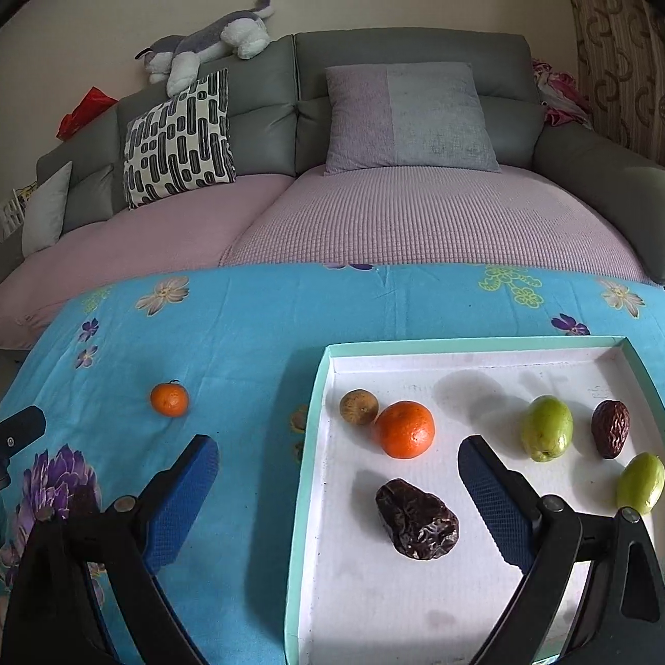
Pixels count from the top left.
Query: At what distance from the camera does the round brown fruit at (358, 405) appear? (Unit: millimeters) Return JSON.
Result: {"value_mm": 208}
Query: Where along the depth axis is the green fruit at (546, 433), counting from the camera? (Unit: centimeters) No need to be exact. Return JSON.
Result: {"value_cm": 16}
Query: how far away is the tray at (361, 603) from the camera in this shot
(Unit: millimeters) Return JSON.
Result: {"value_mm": 138}
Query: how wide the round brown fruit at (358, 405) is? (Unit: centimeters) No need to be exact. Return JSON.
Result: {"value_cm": 3}
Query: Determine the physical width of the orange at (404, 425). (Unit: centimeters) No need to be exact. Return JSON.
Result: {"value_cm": 4}
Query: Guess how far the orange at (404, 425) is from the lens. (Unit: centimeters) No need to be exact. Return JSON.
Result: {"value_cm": 18}
